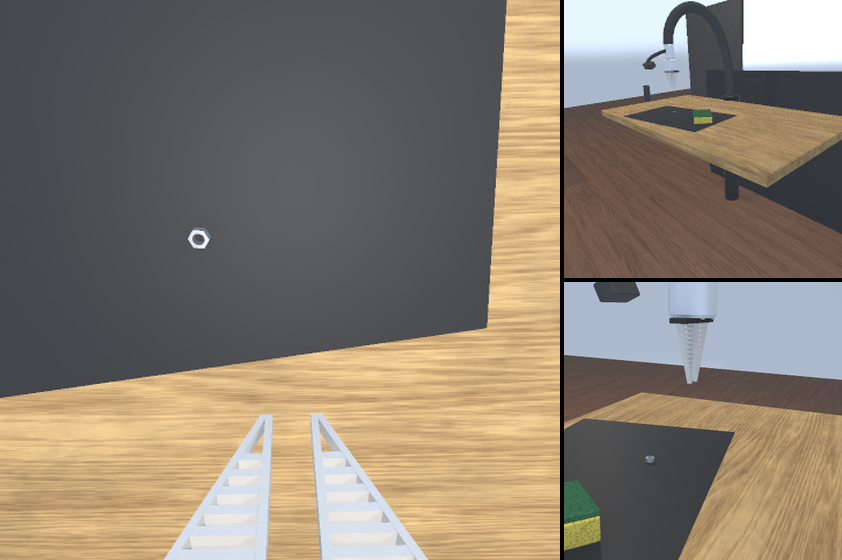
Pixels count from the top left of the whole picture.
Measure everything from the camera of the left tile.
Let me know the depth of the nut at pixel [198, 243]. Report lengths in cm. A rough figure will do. 20 centimetres
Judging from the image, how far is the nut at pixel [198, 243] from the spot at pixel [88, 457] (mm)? 194 millimetres
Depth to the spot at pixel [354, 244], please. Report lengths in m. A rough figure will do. 0.20 metres
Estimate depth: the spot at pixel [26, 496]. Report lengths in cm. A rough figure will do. 30 centimetres
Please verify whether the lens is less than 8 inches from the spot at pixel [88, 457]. No
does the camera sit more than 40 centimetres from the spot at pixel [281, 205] No
